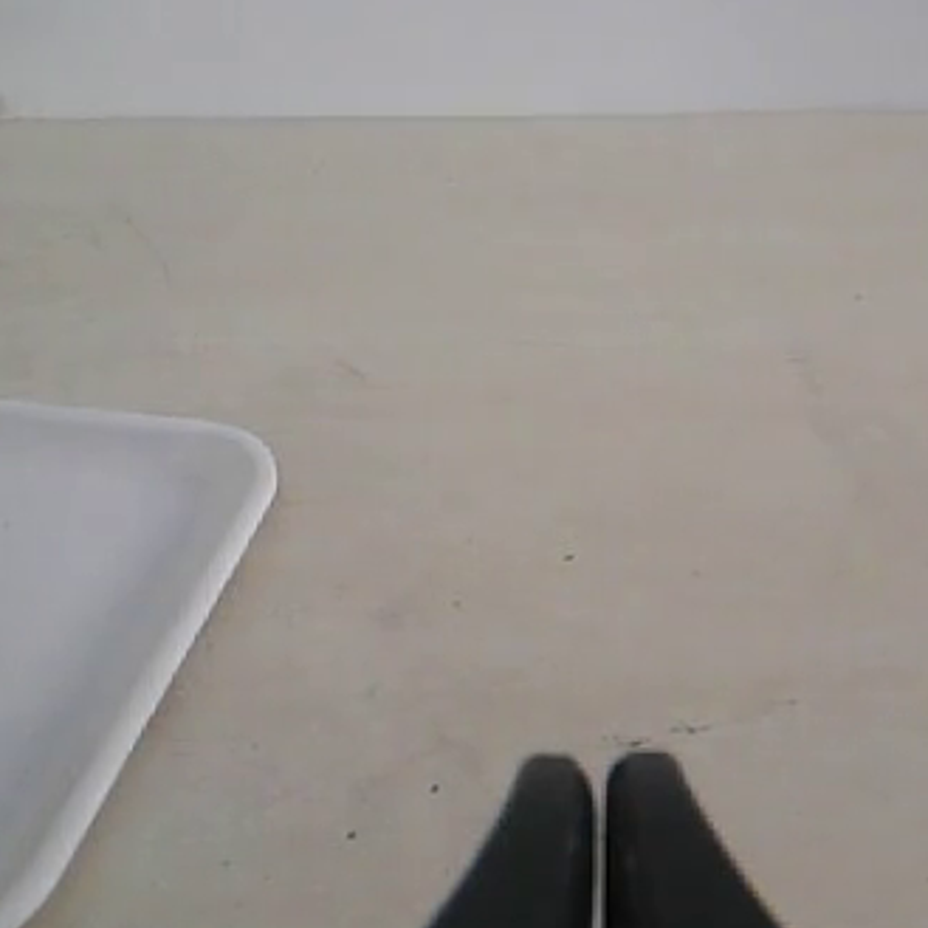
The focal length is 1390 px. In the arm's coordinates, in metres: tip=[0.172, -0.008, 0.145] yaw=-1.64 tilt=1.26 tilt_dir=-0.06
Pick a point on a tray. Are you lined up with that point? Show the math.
Tray: pixel (57, 621)
Spot straight below the gripper: below the image
Offset right in the image ~ -0.146 m
Offset up in the image ~ 0.192 m
Image right, in the arm's axes = (cos(yaw), sin(yaw)) = (cos(-1.64), sin(-1.64)) = (-0.069, -0.998)
Image up, in the arm's axes = (-sin(yaw), cos(yaw)) = (0.998, -0.069)
Move = offset right * image right + offset up * image up = -0.146 * (-0.069, -0.998) + 0.192 * (0.998, -0.069) = (0.202, 0.132) m
New position = tip + move = (0.172, -0.008) + (0.202, 0.132) = (0.374, 0.124) m
Length of the move = sqrt(0.202**2 + 0.132**2) = 0.241 m
Lined up (within 0.02 m)? 0.241 >= 0.02, so no
